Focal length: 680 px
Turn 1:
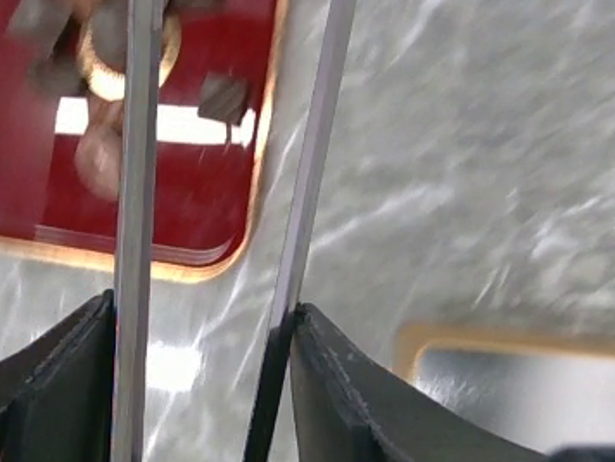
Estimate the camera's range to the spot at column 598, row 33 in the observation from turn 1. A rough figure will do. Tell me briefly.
Depth: 377 mm.
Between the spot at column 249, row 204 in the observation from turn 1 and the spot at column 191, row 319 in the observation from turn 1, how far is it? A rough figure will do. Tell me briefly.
~74 mm
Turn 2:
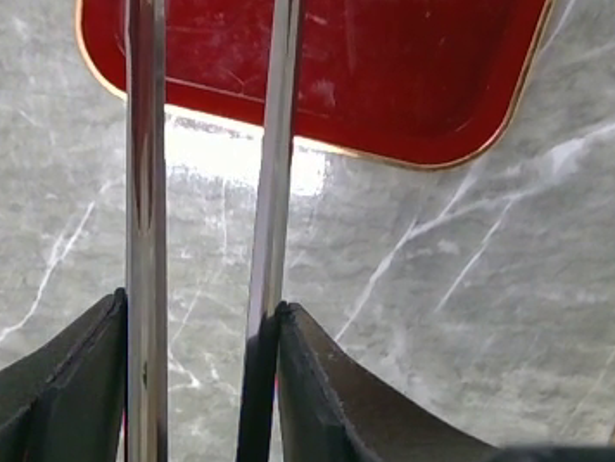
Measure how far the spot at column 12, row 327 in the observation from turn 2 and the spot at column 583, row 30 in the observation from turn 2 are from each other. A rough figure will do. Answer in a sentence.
I get 291 mm.
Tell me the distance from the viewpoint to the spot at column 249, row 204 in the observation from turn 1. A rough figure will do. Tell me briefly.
360 mm or so.
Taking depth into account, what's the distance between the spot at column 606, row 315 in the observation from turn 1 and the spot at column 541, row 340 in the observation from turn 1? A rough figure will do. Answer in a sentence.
It's about 44 mm.
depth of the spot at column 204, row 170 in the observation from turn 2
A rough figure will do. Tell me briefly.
Roughly 293 mm from the viewpoint.
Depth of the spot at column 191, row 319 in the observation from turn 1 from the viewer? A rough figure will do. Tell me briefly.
Somewhere near 376 mm.
